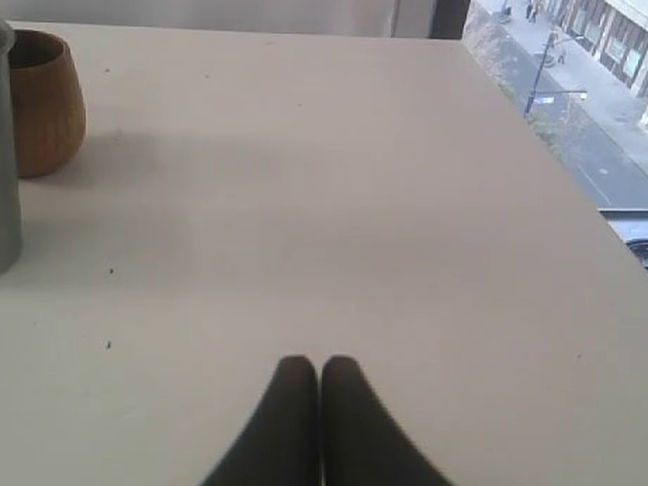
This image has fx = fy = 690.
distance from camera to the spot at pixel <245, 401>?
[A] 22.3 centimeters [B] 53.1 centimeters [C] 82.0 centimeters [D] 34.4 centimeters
[D] 34.4 centimeters
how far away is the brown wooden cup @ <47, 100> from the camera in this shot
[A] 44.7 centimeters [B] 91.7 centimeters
[A] 44.7 centimeters
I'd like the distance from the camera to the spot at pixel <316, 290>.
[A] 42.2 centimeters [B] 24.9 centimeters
[A] 42.2 centimeters
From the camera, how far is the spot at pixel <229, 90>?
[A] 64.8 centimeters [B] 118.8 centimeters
[A] 64.8 centimeters
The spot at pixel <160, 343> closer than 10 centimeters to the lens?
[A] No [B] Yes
[A] No
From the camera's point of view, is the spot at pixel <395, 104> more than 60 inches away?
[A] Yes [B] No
[B] No
